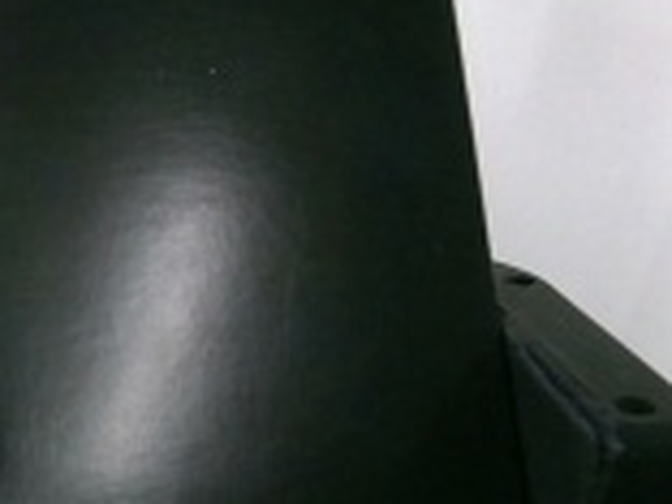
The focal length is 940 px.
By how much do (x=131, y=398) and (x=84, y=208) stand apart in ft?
0.063

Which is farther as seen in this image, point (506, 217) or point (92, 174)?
point (506, 217)

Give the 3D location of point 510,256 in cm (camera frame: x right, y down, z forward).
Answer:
(2.9, 0.1, 17.3)

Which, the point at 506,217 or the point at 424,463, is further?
the point at 506,217

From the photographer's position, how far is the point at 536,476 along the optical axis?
0.276ft

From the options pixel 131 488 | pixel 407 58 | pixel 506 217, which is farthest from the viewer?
pixel 506 217

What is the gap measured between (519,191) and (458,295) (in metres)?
0.089

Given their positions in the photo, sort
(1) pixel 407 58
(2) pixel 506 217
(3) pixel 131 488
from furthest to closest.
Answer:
(2) pixel 506 217 > (1) pixel 407 58 > (3) pixel 131 488

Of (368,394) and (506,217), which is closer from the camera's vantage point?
(368,394)

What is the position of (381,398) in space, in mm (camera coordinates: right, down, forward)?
(4, 13, 85)

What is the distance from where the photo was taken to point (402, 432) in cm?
8.4

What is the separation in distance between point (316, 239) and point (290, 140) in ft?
0.035

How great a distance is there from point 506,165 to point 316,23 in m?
0.084

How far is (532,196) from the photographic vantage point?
0.579ft

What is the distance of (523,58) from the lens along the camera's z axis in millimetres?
182

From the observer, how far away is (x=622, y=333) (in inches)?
6.84

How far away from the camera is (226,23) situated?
9.7 centimetres

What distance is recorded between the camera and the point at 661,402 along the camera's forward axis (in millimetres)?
79

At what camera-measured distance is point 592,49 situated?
7.29 inches

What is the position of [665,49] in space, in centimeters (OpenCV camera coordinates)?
(5.8, -3.7, 18.8)

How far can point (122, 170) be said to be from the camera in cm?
8.9

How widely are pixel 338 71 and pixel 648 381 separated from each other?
0.041 metres

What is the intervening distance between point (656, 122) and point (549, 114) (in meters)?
0.019
